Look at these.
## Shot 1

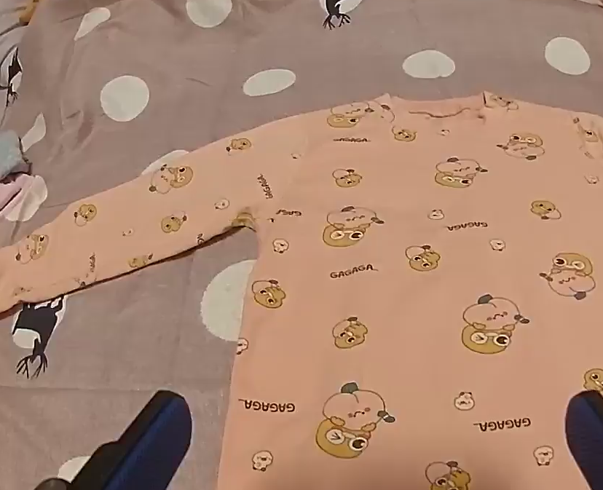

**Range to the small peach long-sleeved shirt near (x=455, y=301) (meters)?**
about 0.289 metres

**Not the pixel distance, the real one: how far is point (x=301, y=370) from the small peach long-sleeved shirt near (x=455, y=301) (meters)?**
about 0.114 metres

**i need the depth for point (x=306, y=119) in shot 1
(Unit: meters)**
about 0.463 metres

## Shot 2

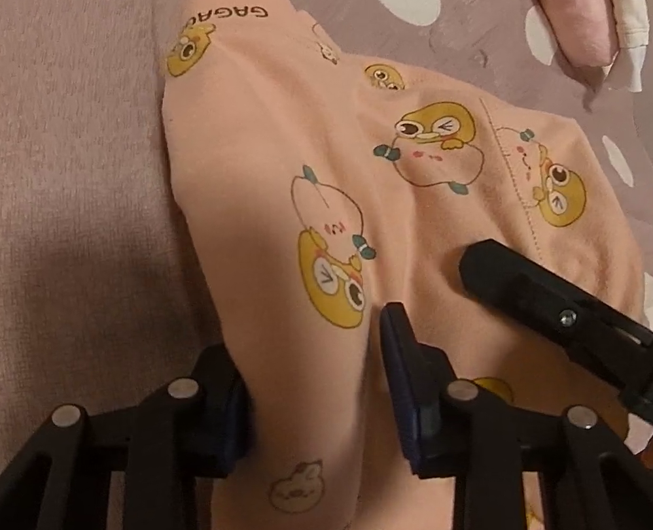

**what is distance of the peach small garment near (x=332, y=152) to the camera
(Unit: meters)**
about 0.121 metres

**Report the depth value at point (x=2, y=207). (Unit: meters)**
about 0.101 metres

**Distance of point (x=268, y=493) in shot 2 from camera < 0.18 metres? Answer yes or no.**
yes

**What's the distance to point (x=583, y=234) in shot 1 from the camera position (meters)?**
about 0.307 metres

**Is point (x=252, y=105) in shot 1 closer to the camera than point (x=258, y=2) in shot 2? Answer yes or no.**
no

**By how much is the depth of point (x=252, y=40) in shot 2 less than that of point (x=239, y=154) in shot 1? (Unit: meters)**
0.328 metres

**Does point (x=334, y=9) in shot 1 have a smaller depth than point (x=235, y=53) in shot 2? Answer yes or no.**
no

